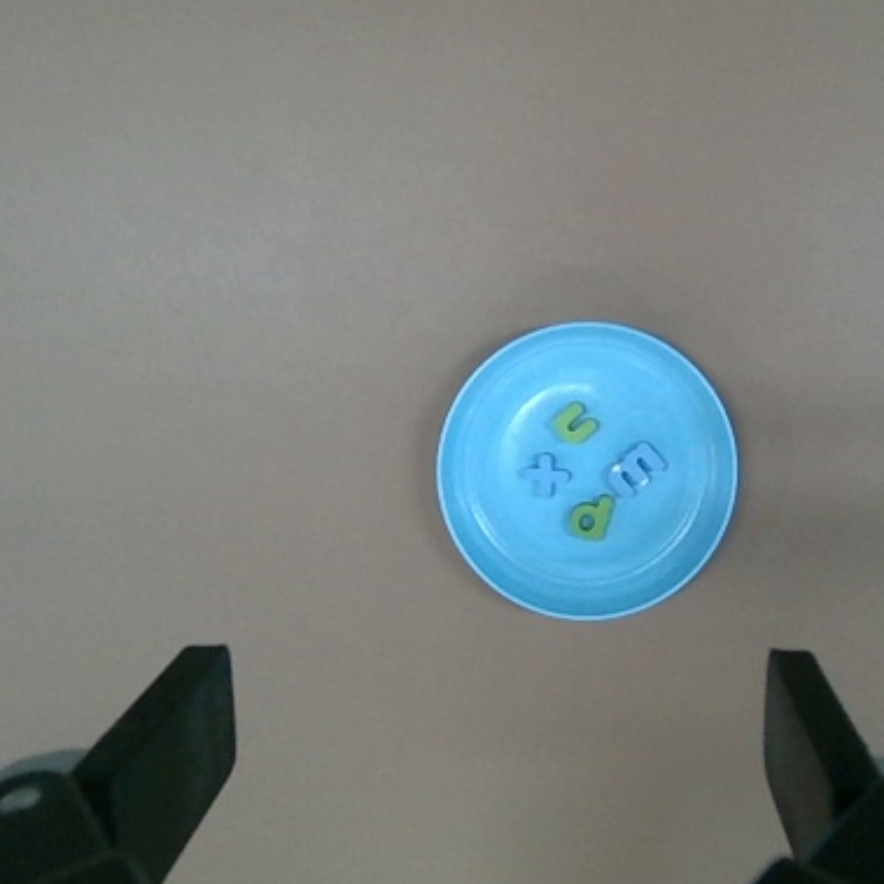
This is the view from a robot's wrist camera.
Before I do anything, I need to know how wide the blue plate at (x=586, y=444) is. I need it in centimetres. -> 19.8
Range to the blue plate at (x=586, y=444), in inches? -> 24.4
